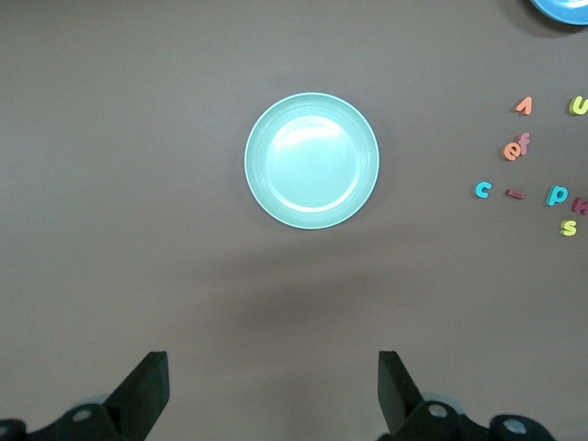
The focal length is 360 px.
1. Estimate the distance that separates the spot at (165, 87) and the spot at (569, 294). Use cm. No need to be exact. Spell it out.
seventy-two centimetres
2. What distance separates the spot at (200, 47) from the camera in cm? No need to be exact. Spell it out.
fifty-two centimetres
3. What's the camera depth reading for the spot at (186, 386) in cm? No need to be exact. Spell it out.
sixty centimetres
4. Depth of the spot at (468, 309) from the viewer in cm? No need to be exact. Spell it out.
fifty-nine centimetres
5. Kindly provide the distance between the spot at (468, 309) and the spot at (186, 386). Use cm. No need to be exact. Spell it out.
forty-nine centimetres
